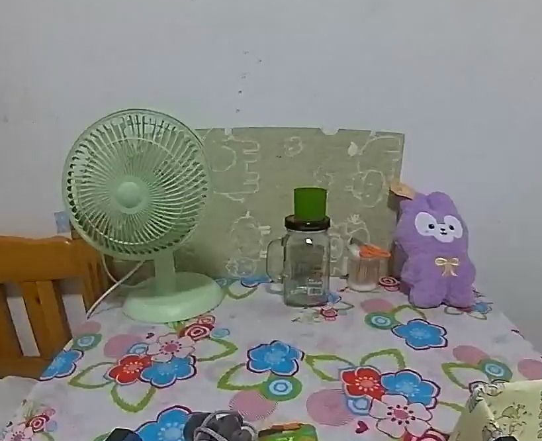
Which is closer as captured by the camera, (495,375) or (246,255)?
(495,375)

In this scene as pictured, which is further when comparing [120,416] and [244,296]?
[244,296]

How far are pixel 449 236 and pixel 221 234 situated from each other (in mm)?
416

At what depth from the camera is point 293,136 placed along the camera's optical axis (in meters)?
0.734

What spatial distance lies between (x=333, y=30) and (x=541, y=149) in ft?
1.592

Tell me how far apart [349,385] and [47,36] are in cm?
83.5

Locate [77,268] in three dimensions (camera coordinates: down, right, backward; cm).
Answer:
(7.7, -38.7, -74.6)

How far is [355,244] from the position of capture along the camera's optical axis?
0.765 m

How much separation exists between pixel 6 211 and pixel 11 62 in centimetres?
32.0

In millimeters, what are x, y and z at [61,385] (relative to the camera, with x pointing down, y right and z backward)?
(193, -274, -442)

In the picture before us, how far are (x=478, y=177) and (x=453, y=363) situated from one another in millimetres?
422

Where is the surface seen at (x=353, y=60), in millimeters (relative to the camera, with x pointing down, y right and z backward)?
(-299, 141, -699)

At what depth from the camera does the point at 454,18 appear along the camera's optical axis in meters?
0.668

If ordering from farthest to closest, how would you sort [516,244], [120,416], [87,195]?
1. [516,244]
2. [87,195]
3. [120,416]

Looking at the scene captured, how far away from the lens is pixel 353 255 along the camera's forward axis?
70.0 cm

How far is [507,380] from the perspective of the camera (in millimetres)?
425

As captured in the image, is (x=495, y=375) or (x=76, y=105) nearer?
(x=495, y=375)

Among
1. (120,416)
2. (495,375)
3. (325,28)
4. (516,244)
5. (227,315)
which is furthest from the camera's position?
(516,244)

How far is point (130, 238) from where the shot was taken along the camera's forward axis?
54.6 centimetres

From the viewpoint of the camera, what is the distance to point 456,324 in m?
0.576

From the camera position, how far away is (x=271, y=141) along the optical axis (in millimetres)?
736

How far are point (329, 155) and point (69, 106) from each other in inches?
20.12

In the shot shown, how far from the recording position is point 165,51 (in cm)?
69.7
